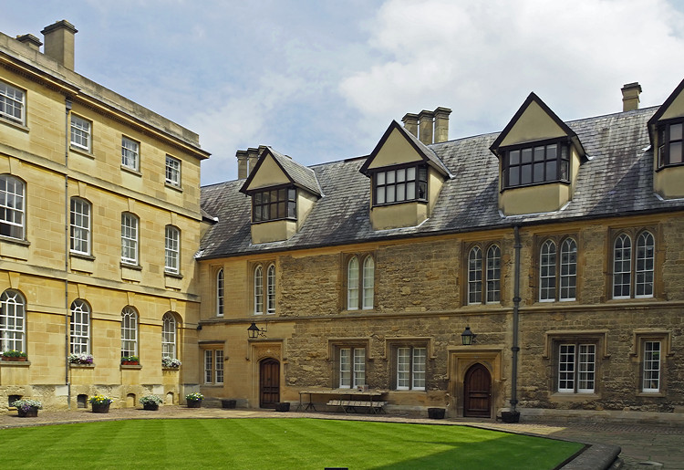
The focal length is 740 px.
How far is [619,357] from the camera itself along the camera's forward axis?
24.1 metres

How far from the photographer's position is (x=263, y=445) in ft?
52.2

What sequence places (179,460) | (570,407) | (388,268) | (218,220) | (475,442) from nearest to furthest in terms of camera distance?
1. (179,460)
2. (475,442)
3. (570,407)
4. (388,268)
5. (218,220)

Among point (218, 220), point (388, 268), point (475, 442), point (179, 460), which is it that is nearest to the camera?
point (179, 460)

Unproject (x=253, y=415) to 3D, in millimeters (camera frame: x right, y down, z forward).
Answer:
(-3080, 6319, 25859)

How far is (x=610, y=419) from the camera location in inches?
939

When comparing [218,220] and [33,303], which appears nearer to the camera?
[33,303]

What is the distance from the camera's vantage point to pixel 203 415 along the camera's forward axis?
83.3ft

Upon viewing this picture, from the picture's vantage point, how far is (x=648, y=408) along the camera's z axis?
2341 cm

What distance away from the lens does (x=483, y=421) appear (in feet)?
84.5

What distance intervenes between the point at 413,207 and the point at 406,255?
1.88 m

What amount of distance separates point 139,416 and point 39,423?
13.0 feet

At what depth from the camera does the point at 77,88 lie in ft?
88.8

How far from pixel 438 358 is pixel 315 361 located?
554cm

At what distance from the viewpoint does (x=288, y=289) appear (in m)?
31.4

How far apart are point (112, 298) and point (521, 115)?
17.0 metres

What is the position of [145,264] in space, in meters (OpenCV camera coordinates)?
(-8.14, 1.21, 30.61)

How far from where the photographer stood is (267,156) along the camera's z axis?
3294 centimetres

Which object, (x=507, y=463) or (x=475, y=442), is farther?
(x=475, y=442)

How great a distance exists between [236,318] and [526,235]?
13409 millimetres

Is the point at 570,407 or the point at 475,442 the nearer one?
the point at 475,442

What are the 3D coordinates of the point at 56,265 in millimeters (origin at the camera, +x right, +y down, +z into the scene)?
(-10011, 1054, 25875)

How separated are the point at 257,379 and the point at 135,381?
526 cm
